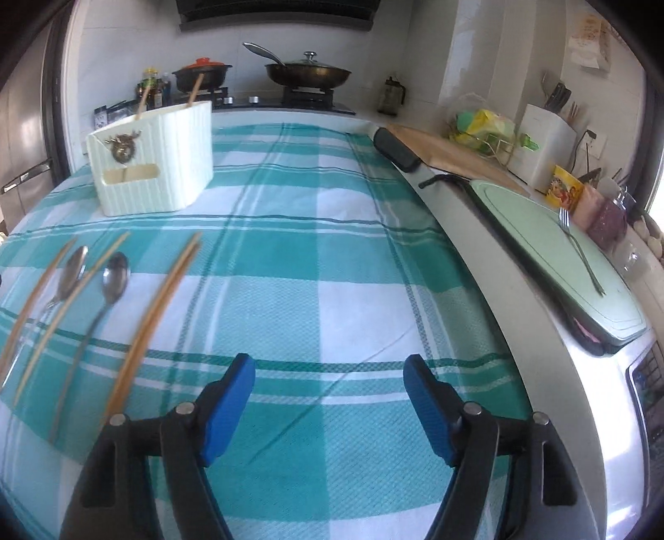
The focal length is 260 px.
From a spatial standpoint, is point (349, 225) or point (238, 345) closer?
point (238, 345)

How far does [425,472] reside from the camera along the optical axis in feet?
0.363

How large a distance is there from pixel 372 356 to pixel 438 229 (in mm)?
206

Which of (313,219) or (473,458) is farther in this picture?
(313,219)

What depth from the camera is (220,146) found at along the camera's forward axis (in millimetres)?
458

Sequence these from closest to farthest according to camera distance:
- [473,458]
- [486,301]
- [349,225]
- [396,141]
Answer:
[473,458] → [486,301] → [349,225] → [396,141]

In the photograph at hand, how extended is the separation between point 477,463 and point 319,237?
233mm

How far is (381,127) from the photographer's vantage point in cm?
51.3

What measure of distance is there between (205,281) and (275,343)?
85mm

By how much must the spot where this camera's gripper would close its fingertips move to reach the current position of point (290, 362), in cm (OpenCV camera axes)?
(-2.5, 1.1, 2.7)

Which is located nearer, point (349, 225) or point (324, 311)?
point (324, 311)

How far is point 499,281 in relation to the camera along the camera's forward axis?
183 millimetres

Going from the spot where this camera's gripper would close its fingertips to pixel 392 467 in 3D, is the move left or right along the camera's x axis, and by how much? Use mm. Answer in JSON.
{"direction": "right", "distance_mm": 35}

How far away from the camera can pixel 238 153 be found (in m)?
0.423

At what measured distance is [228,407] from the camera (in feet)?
0.255

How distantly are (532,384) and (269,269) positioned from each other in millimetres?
231

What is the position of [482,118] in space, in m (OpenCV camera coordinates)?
(0.416, -0.457, 0.481)

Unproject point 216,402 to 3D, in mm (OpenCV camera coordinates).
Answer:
(-37, 38, 73)

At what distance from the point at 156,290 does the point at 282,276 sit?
111mm

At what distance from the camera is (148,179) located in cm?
22.5

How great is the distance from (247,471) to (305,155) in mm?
486

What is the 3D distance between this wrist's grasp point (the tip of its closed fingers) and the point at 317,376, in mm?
30

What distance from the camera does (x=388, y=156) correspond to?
1.494 ft

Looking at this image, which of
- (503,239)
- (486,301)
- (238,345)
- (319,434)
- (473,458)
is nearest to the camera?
(473,458)

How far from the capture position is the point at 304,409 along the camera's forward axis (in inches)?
5.33

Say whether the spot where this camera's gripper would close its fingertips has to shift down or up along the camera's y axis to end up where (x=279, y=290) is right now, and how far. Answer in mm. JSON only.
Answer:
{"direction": "up", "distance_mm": 34}

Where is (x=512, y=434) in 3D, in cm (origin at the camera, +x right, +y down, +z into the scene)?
(5.9, 4.7, 5.6)
